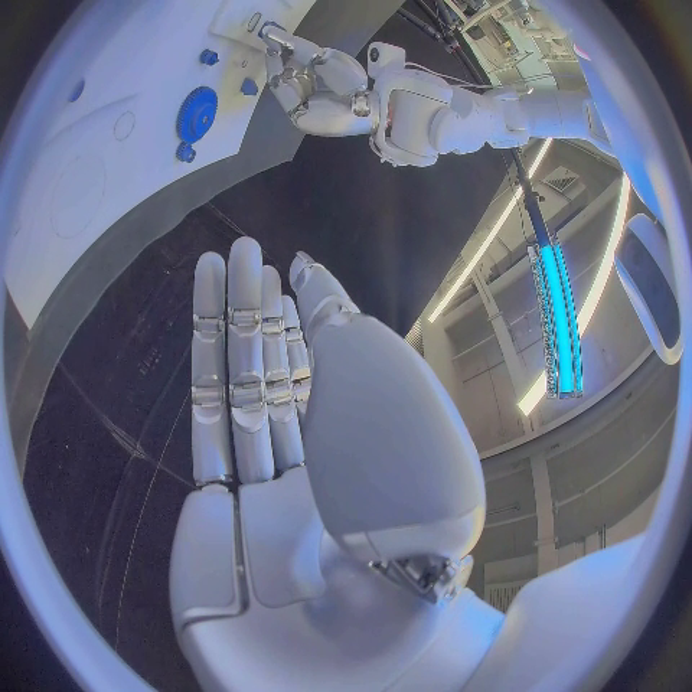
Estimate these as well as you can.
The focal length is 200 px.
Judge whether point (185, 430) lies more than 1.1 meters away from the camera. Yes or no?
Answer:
No.
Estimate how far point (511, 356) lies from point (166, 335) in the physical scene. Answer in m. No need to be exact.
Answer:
About 2.8 meters.
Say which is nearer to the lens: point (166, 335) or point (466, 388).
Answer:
Point (166, 335).
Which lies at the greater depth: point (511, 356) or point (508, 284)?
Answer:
Point (508, 284).
